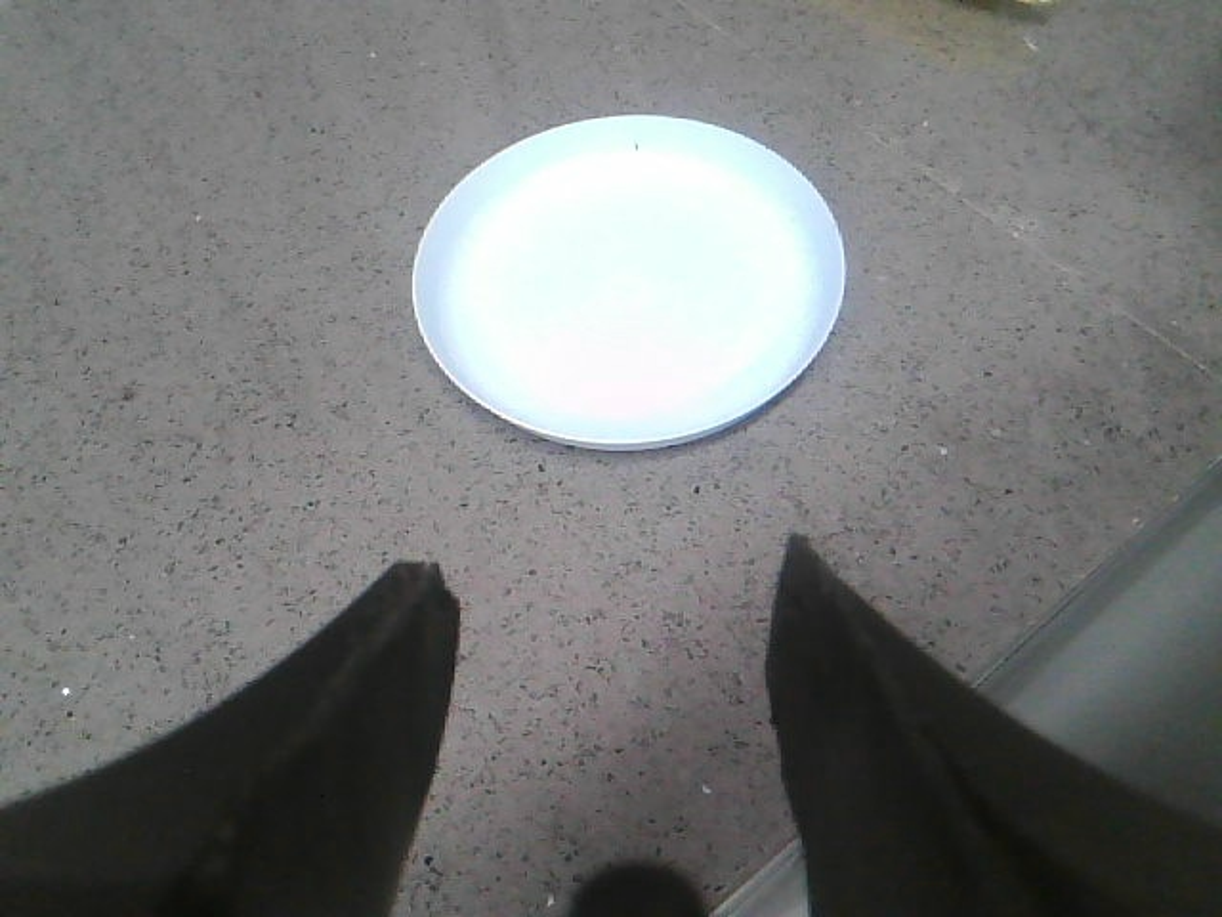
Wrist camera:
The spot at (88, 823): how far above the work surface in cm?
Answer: 24.8 centimeters.
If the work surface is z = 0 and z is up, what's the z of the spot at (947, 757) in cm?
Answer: 23.4 centimeters.
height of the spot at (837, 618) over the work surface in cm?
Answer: 21.5 centimeters.
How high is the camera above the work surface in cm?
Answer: 31.5 centimeters.
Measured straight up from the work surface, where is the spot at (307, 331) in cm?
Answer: 0.0 centimeters.
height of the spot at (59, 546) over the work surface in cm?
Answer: 0.0 centimeters.
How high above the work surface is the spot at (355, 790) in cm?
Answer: 22.3 centimeters.
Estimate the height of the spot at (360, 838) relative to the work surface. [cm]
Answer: 21.9 centimeters.
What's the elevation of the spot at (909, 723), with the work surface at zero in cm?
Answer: 23.0 centimeters.
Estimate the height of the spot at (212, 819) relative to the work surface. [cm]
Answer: 24.7 centimeters.
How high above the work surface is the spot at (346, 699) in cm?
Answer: 23.1 centimeters.
